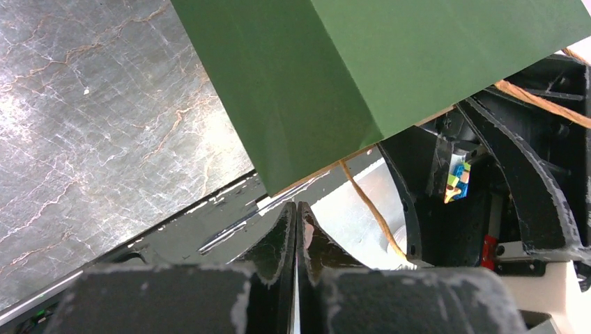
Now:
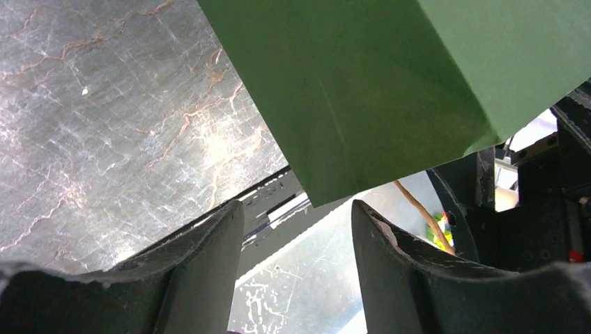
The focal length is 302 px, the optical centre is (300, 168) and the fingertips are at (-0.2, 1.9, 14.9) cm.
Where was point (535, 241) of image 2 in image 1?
[464, 226]
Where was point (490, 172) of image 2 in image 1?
[445, 167]
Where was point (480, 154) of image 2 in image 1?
[438, 151]
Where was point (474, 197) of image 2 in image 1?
[425, 188]
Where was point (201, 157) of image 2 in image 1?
[193, 150]
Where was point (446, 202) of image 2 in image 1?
[401, 192]
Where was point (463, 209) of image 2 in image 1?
[413, 197]
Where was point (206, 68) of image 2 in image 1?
[196, 69]
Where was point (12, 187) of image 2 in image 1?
[23, 176]
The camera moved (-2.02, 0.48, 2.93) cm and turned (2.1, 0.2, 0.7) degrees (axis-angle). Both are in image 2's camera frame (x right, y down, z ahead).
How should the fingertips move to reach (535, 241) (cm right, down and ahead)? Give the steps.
Match in image 1: (464, 226)
Lens distortion: small
Corrected for the turn = (464, 226) rotated by (-2.1, -0.2, -0.7) degrees = (465, 235)
Disparity in x = 465 − 535 = -70 px
Pixels from centre = 465 − 300 = 165 px
Depth = (focal length × move right − pixels from centre × move ahead) ÷ disparity = (302 × (-2.02) − 165 × 2.93) ÷ (-70) = (-610.04 − 483.45) ÷ (-70) = -1093.49 ÷ (-70) = 15.6 cm
Right of the camera ≈ 12.3 cm
Down from the camera ≈ 3.9 cm
Offset = (right, down, depth) − fingertips = (12.3, 3.9, 15.6) − (-0.2, 1.9, 14.9) = (12.5, 2.0, 0.7) cm
Between the fingers? no
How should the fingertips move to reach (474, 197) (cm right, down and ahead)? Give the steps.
Match in image 1: (425, 188)
Lens distortion: small
Corrected for the turn = (425, 188) rotated by (-2.1, -0.2, -0.7) degrees = (424, 198)
Disparity in x = 424 − 474 = -50 px
Pixels from centre = 424 − 300 = 124 px
Depth = (focal length × move right − pixels from centre × move ahead) ÷ disparity = (302 × (-2.02) − 124 × 2.93) ÷ (-50) = (-610.04 − 363.32) ÷ (-50) = -973.36 ÷ (-50) = 19.5 cm
Right of the camera = (x − centre x) × depth ÷ focal length = (474 − 300) × 19.5 ÷ 302 = 11.2 cm
Down from the camera = (y − centre y) × depth ÷ focal length = (197 − 168) × 19.5 ÷ 302 = 1.9 cm
Offset = (right, down, depth) − fingertips = (11.2, 1.9, 19.5) − (-0.2, 1.9, 14.9) = (11.4, 0.0, 4.6) cm
Between the fingers? no
